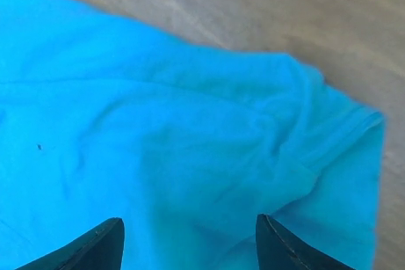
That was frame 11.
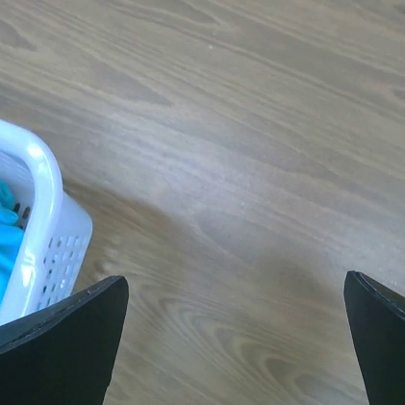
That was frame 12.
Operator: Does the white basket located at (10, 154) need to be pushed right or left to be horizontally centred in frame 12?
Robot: Right.
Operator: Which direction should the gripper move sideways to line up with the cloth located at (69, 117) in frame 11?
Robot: Left.
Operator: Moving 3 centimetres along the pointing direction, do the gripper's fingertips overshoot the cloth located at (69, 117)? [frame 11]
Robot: Nope.
